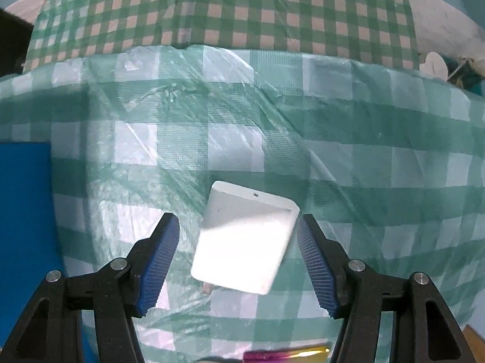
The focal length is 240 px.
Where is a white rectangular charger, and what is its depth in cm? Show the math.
Pixel: (245, 241)
Opposite edges: (200, 228), (286, 251)
Apparent size = √((286 - 200)² + (251 - 228)²) = 89 px
Physical size ≈ 5.0 cm
Distance = focal length · physical size / apparent size = 240 · 5.0 / 89 = 13.5 cm
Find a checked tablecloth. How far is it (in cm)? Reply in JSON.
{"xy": [401, 179], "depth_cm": 14.6}
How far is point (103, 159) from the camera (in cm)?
15.3
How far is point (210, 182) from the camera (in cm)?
15.1
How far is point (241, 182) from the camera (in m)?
0.151
